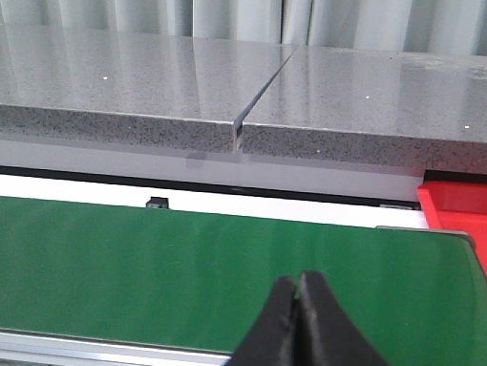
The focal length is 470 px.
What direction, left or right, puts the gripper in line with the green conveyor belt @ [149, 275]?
Left.

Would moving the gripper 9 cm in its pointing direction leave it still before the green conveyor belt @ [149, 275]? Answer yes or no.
Yes.

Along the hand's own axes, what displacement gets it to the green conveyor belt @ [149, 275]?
Left: 10.1 cm, then down: 9.8 cm, then forward: 17.6 cm.

